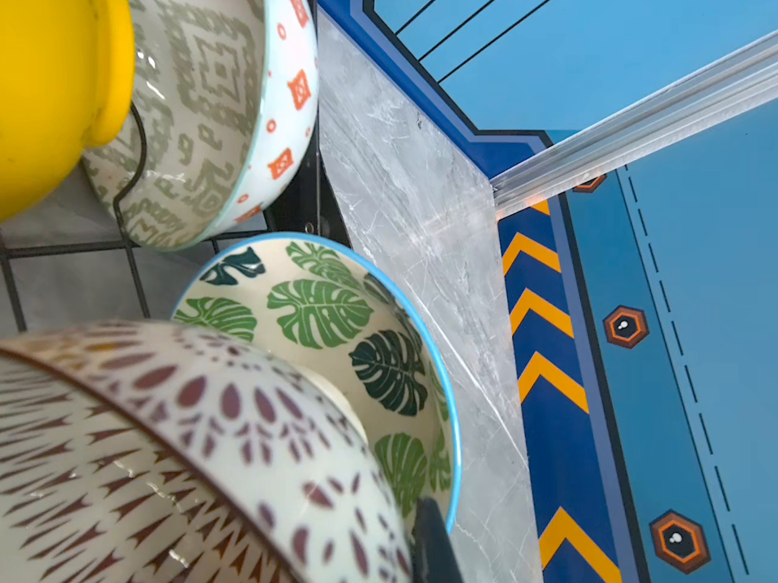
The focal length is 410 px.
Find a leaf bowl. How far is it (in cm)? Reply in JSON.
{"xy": [327, 314], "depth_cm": 17.6}
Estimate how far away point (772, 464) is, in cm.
35.2
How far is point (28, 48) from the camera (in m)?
0.081
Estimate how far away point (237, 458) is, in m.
0.055
